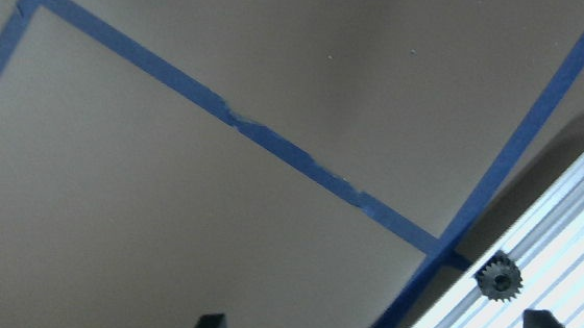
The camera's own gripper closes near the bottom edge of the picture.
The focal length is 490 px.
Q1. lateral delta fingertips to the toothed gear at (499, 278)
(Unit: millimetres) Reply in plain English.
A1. The lateral offset of the toothed gear at (499, 278) from the gripper fingertips is 69 mm to the right.

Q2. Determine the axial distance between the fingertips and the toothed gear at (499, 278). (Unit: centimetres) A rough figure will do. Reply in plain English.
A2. The fingertips would draw level with the toothed gear at (499, 278) after a forward move of 8 cm.

